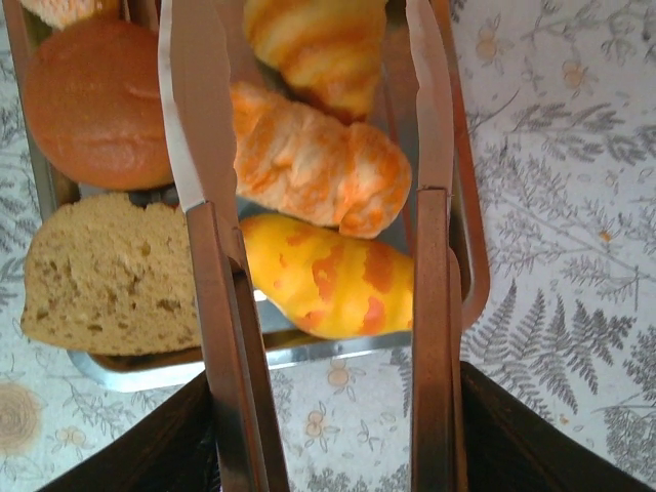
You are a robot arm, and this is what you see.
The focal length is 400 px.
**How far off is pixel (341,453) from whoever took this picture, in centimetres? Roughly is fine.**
25 cm

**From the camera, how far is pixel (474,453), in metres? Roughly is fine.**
0.08 m

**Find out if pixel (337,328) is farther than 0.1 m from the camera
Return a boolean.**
true

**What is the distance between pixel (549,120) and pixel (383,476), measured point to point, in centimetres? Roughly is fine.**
25 cm

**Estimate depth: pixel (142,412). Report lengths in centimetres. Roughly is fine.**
25 cm

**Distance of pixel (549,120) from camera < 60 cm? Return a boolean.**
true

